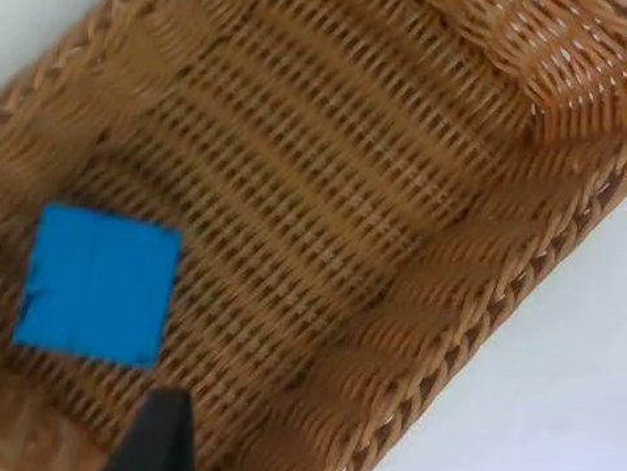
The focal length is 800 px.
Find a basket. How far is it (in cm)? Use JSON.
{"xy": [417, 58], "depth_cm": 34.4}
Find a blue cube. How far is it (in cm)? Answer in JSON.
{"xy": [99, 285], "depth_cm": 27.4}
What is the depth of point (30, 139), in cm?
29.6
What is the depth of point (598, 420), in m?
0.36
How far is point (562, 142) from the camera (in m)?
0.33
